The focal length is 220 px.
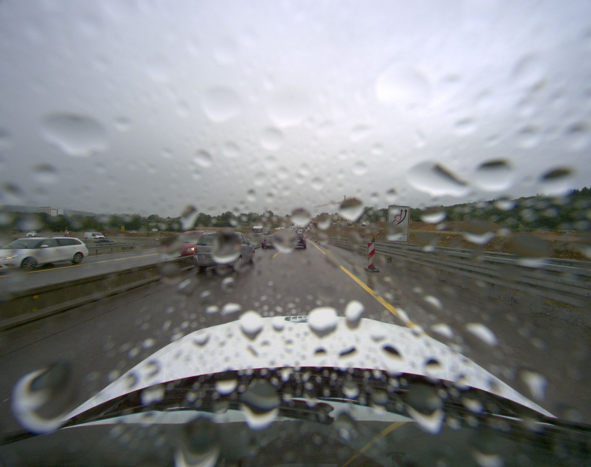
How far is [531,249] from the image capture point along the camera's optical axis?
39.3 feet

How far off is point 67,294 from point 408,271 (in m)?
10.1

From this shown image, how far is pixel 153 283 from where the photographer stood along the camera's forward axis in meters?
7.01

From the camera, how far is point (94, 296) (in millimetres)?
5057

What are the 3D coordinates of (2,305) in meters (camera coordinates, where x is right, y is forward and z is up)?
(-4.79, 3.56, -1.16)

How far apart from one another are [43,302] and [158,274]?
10.6ft

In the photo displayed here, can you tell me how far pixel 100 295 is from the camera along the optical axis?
518cm

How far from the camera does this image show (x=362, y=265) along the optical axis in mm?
9191

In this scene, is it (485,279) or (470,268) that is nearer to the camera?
(485,279)

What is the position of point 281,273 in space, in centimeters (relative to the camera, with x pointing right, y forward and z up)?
(-68, 830, -153)

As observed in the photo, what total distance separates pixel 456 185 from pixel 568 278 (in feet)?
28.9

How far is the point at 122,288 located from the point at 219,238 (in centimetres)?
304

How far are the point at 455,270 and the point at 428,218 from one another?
6.13 meters

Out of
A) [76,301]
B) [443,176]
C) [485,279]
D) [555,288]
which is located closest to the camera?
[555,288]

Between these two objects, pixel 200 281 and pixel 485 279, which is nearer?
pixel 485 279

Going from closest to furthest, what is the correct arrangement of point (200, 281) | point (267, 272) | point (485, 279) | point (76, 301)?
point (76, 301)
point (485, 279)
point (200, 281)
point (267, 272)

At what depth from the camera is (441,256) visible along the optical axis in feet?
23.7

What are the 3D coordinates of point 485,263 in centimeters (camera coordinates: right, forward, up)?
(453, 540, -75)

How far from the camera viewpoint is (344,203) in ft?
31.0

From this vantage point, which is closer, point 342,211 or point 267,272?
point 267,272

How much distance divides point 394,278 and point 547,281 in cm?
485

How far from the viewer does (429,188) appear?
1180 centimetres

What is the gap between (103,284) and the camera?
537 cm
